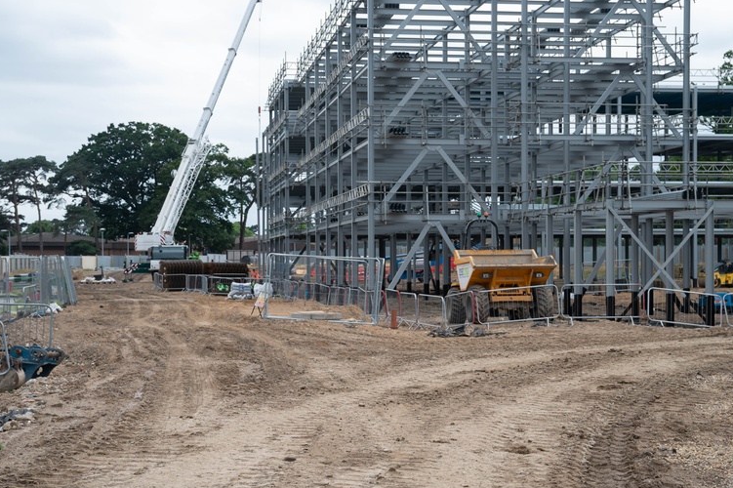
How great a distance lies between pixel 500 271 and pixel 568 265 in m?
6.81

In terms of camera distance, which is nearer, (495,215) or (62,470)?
(62,470)

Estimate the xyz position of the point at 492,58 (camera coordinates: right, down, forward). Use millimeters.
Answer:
(4404, -6499, 32809)

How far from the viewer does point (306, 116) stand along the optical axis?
1910 inches

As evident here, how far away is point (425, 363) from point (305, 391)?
3.61 meters

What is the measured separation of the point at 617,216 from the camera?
2469 cm

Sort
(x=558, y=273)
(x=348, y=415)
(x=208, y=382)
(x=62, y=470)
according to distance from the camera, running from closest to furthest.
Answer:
(x=62, y=470)
(x=348, y=415)
(x=208, y=382)
(x=558, y=273)

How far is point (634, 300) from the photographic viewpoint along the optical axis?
80.1 ft

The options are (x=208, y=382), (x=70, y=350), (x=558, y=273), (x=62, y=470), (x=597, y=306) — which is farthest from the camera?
(x=558, y=273)

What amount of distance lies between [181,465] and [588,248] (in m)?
63.9

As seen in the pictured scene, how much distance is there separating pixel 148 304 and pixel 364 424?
89.2ft

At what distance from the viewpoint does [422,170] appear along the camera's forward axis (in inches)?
1685

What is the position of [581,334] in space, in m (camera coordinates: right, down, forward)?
(4.86, 2.04, 21.10)

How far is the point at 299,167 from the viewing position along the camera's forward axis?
4895 cm

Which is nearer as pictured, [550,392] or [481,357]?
[550,392]

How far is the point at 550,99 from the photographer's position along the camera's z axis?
38420 millimetres

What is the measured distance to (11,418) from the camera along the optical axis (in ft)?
37.8

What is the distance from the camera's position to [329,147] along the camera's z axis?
39.5m

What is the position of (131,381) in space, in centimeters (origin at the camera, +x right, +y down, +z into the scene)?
(-380, 222, 1520)

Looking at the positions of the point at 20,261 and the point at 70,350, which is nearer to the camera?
the point at 70,350

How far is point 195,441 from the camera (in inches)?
402

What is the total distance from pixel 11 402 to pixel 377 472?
6.64 metres

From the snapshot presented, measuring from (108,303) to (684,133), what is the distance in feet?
74.4
